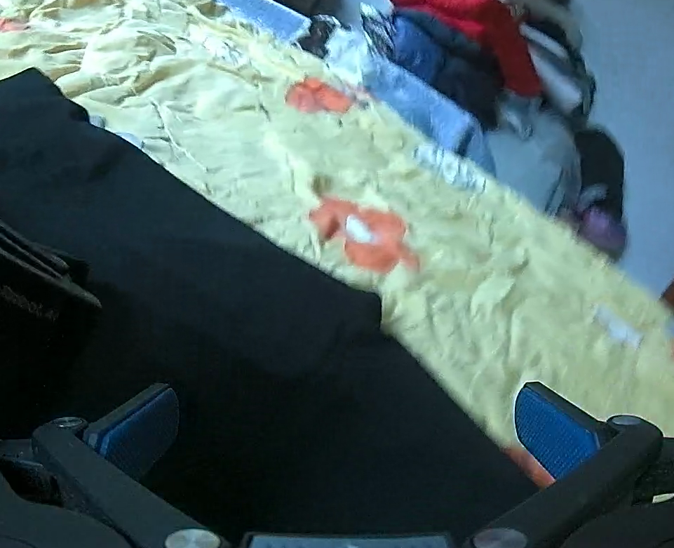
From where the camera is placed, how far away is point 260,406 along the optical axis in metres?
0.211

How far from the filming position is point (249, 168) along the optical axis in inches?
15.74

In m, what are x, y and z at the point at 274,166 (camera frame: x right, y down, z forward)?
(-0.051, -0.087, 0.421)

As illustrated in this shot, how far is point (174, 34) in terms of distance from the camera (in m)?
0.618

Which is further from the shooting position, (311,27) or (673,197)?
(673,197)

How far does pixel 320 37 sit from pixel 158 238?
2.723 ft

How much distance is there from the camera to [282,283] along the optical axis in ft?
0.884

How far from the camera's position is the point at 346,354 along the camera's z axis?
10.12 inches

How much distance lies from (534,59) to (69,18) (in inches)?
69.73

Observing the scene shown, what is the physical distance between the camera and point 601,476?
0.069m

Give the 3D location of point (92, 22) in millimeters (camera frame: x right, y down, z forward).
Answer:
(-295, -300, 532)

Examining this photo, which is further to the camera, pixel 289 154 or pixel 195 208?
pixel 289 154

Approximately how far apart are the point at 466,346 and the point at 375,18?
1706mm

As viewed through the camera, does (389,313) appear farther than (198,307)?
Yes

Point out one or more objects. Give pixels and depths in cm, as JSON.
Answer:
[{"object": "pants", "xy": [186, 245], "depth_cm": 26.5}]

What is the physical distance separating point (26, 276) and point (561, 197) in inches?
78.14

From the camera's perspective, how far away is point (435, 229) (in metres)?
0.450

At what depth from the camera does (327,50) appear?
956 millimetres
